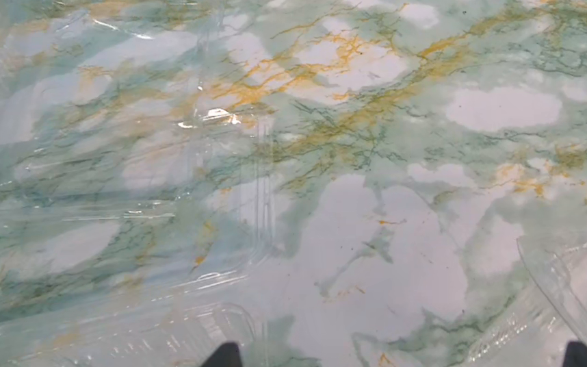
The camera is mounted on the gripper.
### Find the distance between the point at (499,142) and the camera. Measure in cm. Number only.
29.5

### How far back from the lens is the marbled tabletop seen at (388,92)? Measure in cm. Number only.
32.7

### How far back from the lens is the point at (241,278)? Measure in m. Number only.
0.283

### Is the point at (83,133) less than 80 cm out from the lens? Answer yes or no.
Yes.

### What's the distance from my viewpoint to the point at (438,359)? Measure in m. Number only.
0.245

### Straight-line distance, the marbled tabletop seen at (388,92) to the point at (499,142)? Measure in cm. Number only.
8.6

